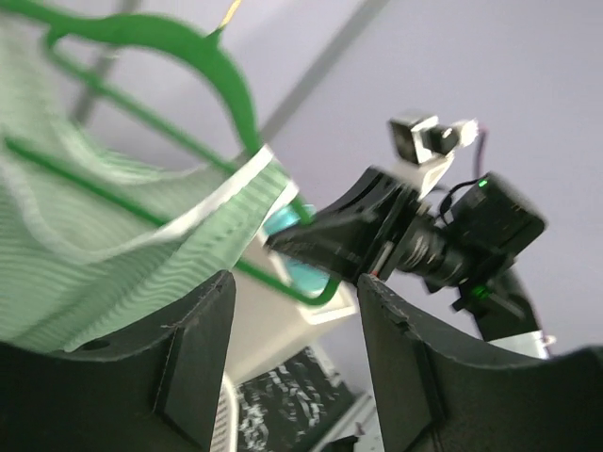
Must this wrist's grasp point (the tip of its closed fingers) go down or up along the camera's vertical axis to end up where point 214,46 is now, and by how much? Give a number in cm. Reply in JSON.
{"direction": "up", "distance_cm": 13.5}

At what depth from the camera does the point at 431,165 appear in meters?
0.309

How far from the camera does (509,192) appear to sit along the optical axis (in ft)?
1.033

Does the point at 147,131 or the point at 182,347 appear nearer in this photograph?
the point at 182,347

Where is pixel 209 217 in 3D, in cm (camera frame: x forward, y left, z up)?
(27.2, 6.9, 0.8)

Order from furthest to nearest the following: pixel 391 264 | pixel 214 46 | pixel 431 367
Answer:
pixel 391 264, pixel 214 46, pixel 431 367

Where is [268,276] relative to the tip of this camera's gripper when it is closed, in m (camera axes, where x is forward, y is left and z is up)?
(0.167, 0.028, -0.021)

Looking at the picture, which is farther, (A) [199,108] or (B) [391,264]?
(A) [199,108]

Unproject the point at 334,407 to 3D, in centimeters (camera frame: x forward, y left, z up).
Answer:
(85.9, -7.5, -41.9)

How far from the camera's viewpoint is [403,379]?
8.3 cm

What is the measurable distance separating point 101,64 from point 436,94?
657mm

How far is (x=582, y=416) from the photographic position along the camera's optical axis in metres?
0.035

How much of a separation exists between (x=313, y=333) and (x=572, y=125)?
59.9cm

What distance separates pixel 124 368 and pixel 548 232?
2.667ft

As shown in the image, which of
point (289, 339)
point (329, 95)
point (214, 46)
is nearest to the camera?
point (214, 46)

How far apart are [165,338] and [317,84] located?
965 mm

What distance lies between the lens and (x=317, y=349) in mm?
945

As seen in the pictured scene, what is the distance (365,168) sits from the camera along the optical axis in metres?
0.905

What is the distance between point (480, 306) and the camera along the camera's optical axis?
0.357 metres

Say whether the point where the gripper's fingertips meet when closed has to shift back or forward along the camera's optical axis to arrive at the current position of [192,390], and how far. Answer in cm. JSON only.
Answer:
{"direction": "back", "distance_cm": 5.6}

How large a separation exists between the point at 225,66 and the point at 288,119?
2.626 feet

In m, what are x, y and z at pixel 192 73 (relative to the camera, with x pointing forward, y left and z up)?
(0.747, 0.226, 0.318)

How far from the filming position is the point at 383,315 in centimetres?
10.2

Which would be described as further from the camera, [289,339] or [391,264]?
[289,339]

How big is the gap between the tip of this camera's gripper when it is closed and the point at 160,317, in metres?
0.066

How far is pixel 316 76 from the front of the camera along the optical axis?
3.092 ft

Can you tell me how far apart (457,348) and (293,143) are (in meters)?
0.979
